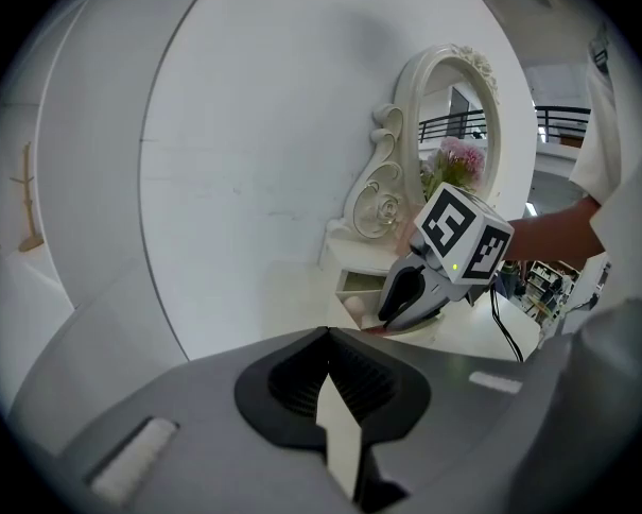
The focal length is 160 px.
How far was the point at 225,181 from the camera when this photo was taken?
0.294 metres

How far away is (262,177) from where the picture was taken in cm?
30.7

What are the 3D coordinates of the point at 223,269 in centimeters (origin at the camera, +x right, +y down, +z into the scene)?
(-25.2, 3.2, 37.9)

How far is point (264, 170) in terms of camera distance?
0.987 feet

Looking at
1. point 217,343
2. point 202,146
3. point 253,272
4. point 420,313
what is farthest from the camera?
point 217,343

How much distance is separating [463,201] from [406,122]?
0.291 meters

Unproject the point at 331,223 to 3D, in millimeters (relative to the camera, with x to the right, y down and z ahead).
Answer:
(25, -78, 368)

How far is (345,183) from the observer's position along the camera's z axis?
0.340 m

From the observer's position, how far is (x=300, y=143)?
288 mm

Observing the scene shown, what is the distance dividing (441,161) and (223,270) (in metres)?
0.576

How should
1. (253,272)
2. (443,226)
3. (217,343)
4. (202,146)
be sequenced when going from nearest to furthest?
(443,226) → (202,146) → (253,272) → (217,343)

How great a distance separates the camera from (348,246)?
0.352m

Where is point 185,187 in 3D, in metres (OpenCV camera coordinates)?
(-0.302, -0.152, 0.277)

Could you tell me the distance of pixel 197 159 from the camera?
260 mm

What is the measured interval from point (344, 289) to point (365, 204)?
0.193 m

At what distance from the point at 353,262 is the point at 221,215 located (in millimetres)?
306

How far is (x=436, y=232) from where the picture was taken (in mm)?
142

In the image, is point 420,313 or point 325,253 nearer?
point 420,313

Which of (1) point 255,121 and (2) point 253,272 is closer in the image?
(1) point 255,121

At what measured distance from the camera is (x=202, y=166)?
0.268 meters

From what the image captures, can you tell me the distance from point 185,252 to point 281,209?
0.275m

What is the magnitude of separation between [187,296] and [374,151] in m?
0.632
